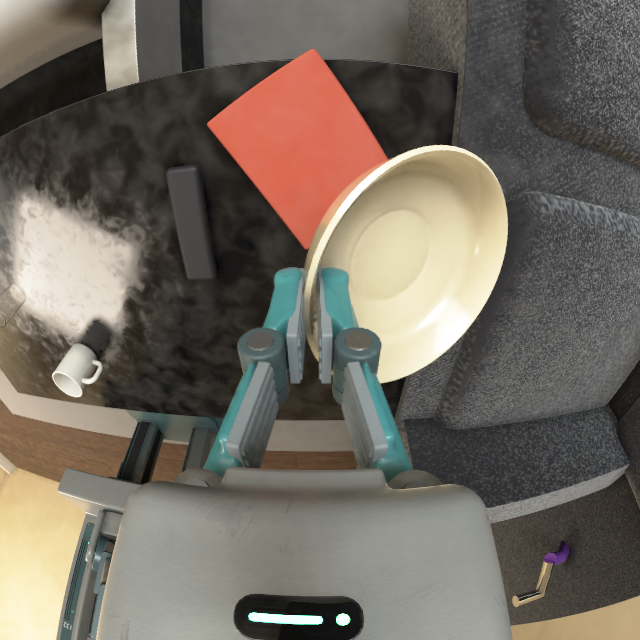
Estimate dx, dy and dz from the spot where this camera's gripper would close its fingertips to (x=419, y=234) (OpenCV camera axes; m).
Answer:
(0.059, -0.043, 0.038)

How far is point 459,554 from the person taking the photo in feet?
0.135

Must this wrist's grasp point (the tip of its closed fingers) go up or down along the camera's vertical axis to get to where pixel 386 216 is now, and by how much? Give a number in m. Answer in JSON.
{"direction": "up", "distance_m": 0.048}

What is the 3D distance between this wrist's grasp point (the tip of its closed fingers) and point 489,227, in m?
0.116

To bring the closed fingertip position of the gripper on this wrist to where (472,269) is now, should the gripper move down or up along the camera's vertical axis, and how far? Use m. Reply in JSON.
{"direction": "up", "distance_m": 0.027}

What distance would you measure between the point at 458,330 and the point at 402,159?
0.401 ft

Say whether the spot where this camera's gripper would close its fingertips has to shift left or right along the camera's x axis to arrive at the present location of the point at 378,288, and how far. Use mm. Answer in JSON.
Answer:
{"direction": "right", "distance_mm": 36}

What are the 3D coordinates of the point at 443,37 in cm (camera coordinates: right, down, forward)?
(17.5, -40.1, 32.6)

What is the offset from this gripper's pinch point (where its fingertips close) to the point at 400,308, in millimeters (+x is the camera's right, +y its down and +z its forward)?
(52, -3, 59)

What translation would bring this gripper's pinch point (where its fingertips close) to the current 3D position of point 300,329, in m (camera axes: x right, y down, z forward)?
(-0.003, 0.007, -0.025)

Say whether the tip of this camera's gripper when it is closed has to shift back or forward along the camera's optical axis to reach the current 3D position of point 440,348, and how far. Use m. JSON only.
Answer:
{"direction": "forward", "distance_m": 0.060}

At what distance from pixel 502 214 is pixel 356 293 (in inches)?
3.66

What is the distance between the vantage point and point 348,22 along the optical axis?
56.3 centimetres

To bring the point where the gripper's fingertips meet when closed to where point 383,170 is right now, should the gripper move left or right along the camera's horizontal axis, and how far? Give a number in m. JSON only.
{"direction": "right", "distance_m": 0.026}

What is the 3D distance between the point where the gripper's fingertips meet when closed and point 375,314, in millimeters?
63

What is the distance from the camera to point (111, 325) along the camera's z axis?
566mm

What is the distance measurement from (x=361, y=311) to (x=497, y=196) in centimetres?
9.8

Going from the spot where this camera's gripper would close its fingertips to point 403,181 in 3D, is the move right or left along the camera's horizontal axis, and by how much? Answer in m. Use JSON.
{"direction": "right", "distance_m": 0.043}

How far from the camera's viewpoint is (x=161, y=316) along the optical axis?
553 millimetres

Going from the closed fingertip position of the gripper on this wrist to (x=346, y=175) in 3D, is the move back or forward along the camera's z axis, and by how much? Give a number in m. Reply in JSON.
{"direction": "forward", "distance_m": 0.250}
